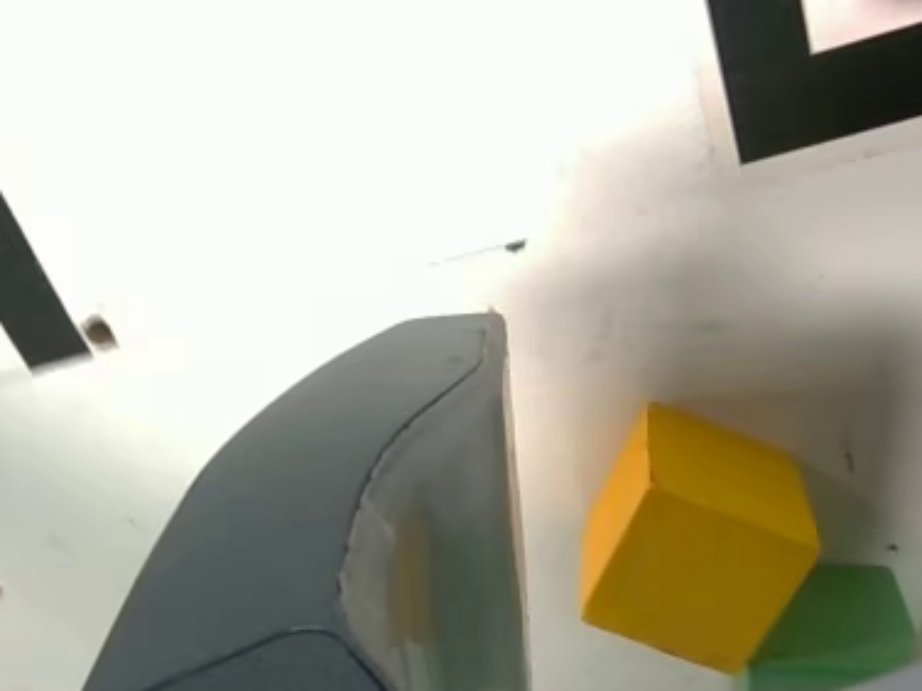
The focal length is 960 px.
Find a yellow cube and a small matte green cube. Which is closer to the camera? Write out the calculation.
Yellow cube: at (702, 535), depth ~ 20.5 cm
Small matte green cube: at (842, 633), depth ~ 22.9 cm
Depths: 20.5 < 22.9
Closer to the camera: yellow cube
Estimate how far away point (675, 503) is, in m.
0.203
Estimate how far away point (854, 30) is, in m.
0.190
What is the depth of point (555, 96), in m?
0.204
